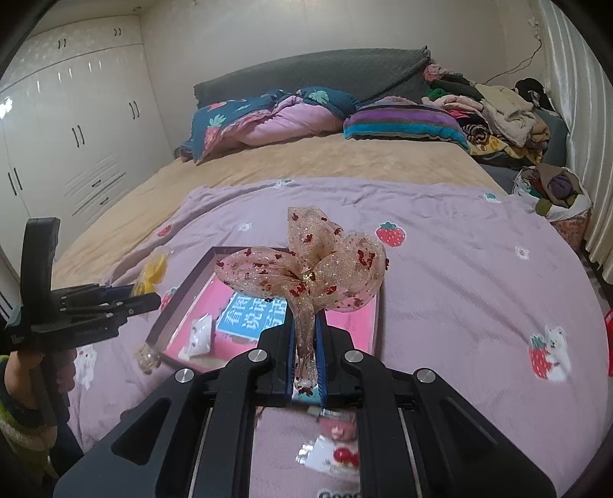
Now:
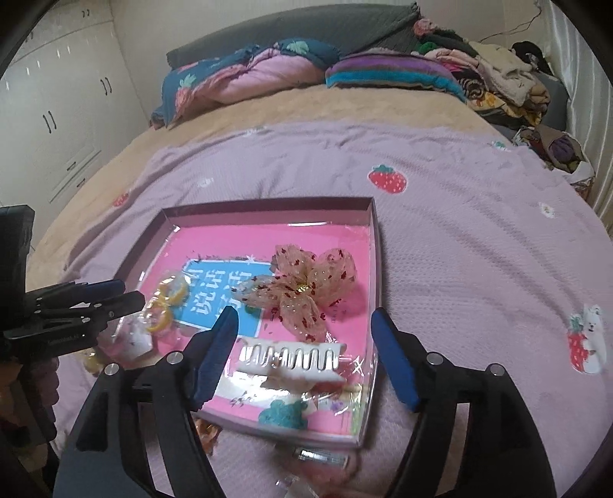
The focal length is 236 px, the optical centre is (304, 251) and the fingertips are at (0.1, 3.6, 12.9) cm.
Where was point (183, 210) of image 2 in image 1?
[231, 250]
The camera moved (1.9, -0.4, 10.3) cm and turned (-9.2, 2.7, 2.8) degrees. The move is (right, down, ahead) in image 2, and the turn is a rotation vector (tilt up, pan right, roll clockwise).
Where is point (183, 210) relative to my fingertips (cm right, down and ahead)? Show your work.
In image 1: (231, 250)
Lens distortion: too large to triangulate
Depth by eye ≈ 30.3 cm
Right of the camera ≈ -17.3 cm
Down from the camera ≈ -5.9 cm
Offset = (right, down, depth) − fingertips = (-17.3, -5.9, 30.3) − (0.1, 3.6, 12.9) = (-17.4, -9.5, 17.4) cm
If I closed now, would that point be between the fingertips? no
